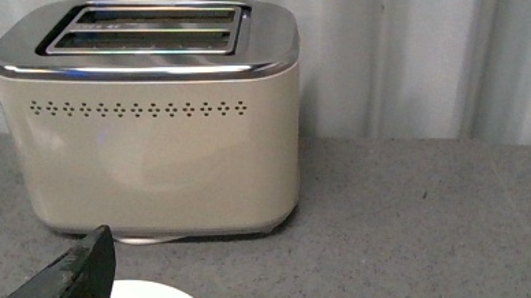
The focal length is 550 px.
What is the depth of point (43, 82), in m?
0.411
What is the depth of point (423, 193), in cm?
57.0
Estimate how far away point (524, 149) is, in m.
0.645
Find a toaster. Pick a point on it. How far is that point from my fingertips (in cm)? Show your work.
Where the fingertips would meet: at (325, 241), depth ≈ 10.0 cm
Toaster: at (149, 111), depth ≈ 42.4 cm
Ahead = object depth − fingertip depth = 42.4 − 10.0 = 32.4 cm
Right of the fingertips ≈ -11.1 cm
Down from the fingertips ≈ -2.8 cm
Distance = √(ahead² + right² + down²) = √(32.4² + (-11.1)² + (-2.8)²) = 34.4 cm
